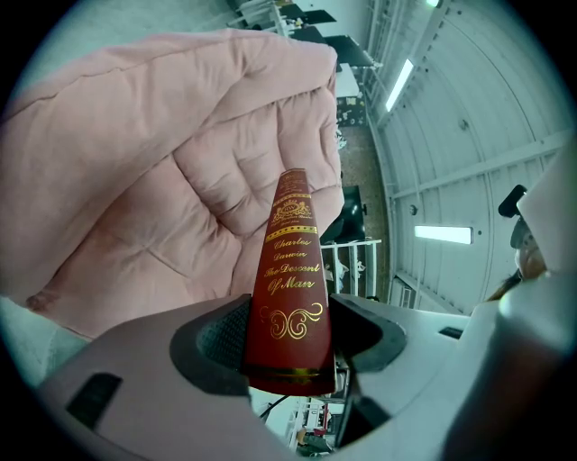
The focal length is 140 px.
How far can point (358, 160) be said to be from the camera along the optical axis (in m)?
2.948

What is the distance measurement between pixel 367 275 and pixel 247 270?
130.51 inches

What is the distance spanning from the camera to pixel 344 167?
2.983 meters

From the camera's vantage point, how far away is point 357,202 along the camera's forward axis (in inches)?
107.27

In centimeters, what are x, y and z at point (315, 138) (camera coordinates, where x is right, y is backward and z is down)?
(7.6, -37.4, -27.7)

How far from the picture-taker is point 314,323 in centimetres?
6.7

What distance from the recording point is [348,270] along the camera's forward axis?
111.89 inches

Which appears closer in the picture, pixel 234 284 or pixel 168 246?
pixel 168 246

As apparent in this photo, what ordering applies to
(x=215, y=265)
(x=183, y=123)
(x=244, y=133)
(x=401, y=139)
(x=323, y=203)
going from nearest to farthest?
(x=183, y=123) → (x=244, y=133) → (x=215, y=265) → (x=323, y=203) → (x=401, y=139)

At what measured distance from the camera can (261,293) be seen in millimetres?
84

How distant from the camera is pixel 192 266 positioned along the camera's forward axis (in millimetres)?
300

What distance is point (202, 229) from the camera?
330 millimetres

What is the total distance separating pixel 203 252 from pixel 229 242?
0.091 m

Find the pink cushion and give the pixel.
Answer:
(161, 181)

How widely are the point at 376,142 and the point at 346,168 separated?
1.139 metres

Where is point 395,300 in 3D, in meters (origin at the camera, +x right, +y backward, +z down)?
(2.625, -2.686, 1.824)

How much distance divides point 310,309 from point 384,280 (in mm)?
4050

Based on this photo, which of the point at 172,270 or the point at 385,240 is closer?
the point at 172,270
